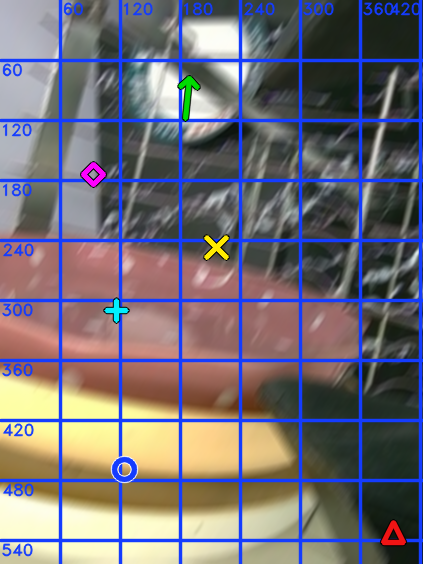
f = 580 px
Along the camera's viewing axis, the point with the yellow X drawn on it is twenty-seven inches out.
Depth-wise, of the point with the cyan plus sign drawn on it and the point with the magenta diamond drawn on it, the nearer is the point with the cyan plus sign drawn on it.
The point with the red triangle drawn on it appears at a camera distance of three inches.
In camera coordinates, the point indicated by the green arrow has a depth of eighteen inches.
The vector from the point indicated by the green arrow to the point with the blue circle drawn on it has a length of fourteen inches.
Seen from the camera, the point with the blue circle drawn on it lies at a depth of six inches.
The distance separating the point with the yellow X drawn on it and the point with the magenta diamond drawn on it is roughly eight inches.
